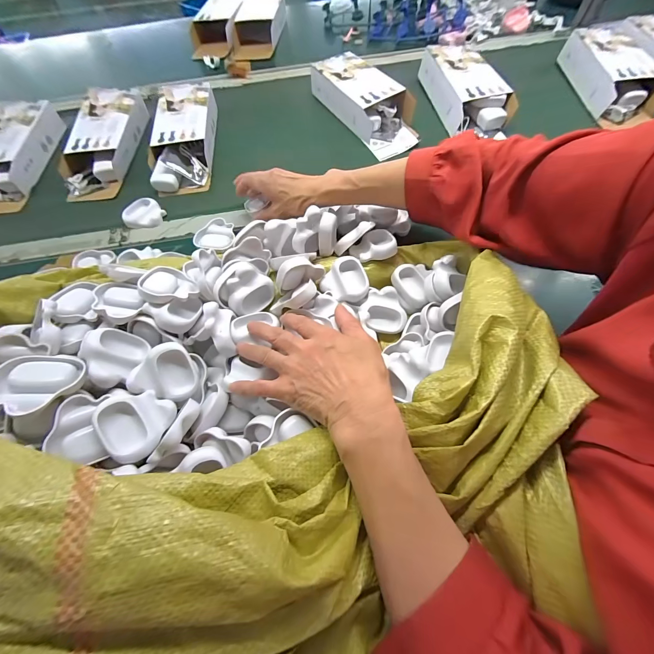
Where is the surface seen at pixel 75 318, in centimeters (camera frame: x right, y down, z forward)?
(-29.2, -0.9, 33.3)

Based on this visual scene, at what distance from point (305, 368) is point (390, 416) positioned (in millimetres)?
85

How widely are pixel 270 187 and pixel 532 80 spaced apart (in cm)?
64.6

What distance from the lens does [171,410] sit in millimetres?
285

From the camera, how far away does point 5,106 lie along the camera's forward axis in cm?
55.4

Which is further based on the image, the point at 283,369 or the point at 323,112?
the point at 323,112

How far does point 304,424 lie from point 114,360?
20.4 centimetres

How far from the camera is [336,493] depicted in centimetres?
22.7

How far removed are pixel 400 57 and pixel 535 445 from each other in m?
0.850

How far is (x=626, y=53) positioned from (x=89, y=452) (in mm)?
1032

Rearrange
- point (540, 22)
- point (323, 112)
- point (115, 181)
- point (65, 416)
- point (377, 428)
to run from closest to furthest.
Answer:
point (377, 428) < point (65, 416) < point (115, 181) < point (323, 112) < point (540, 22)

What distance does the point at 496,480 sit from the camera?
0.695 ft

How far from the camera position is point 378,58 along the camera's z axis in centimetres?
67.3

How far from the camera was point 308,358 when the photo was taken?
10.44 inches

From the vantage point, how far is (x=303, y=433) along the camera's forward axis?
25.3cm

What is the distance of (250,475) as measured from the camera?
22.4 centimetres

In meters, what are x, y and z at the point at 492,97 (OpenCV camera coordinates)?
(0.297, -0.412, 0.516)

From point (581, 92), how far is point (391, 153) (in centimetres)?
43.5

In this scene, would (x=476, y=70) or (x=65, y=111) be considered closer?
(x=476, y=70)

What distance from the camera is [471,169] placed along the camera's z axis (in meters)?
0.315

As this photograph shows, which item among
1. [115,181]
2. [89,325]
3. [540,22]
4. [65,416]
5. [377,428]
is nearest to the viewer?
[377,428]

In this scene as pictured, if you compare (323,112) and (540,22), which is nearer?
(323,112)

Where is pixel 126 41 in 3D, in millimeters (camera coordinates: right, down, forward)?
(-1055, -1503, 1516)
